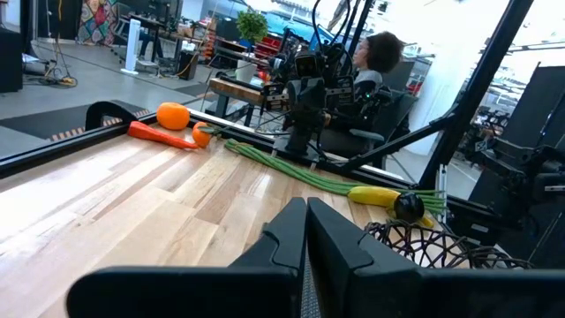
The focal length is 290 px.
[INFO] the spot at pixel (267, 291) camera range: 34 millimeters
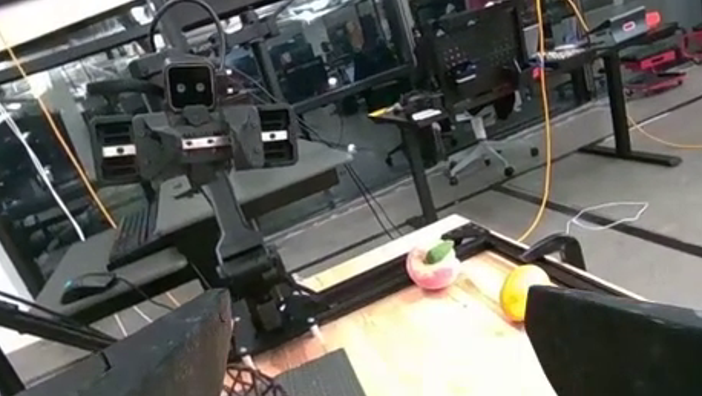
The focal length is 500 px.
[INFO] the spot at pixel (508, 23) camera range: 2433 millimeters
